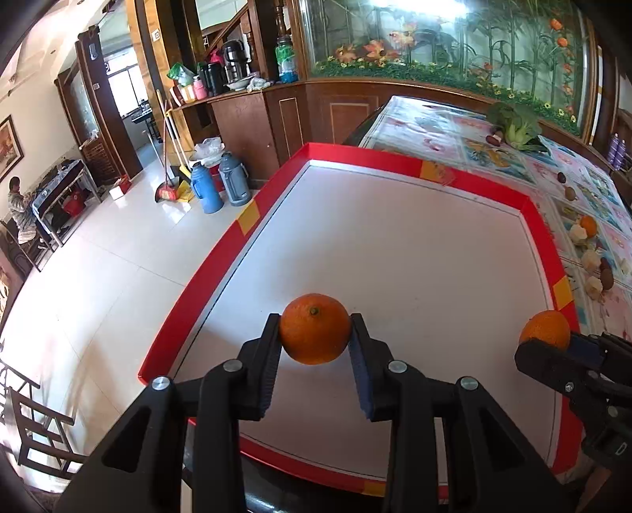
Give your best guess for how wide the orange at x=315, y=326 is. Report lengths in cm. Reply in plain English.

To fit around the orange at x=315, y=326, the fingers should spread 3.1 cm.

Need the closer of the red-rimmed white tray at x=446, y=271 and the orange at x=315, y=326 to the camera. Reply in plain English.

Of the two, the red-rimmed white tray at x=446, y=271 and the orange at x=315, y=326, the one nearest the camera is the orange.

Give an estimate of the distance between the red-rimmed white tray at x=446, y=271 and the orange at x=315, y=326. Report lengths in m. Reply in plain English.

From the red-rimmed white tray at x=446, y=271 to the orange at x=315, y=326 it is 0.110 m.

